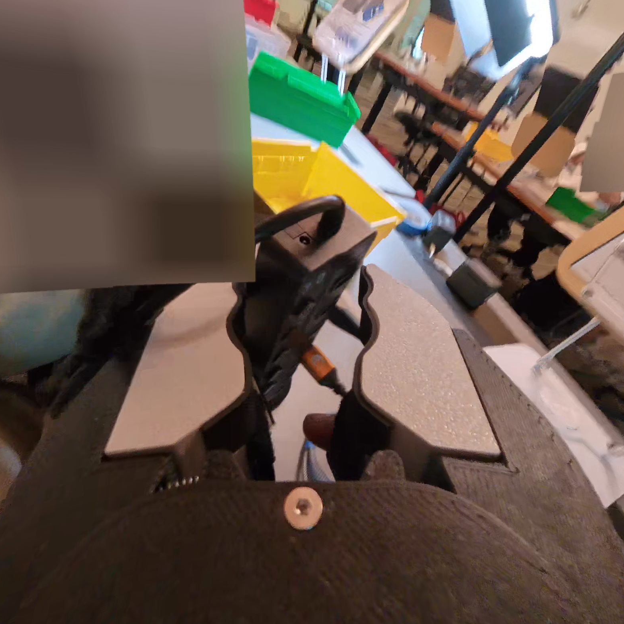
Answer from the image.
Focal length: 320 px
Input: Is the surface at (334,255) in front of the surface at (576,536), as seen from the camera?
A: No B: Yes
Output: A: No
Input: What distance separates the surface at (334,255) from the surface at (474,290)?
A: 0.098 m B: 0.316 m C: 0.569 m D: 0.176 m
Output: C: 0.569 m
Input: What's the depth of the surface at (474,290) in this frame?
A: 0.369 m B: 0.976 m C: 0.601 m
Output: C: 0.601 m
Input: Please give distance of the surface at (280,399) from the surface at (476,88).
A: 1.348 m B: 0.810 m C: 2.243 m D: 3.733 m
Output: D: 3.733 m
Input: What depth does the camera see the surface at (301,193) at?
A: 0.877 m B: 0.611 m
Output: B: 0.611 m
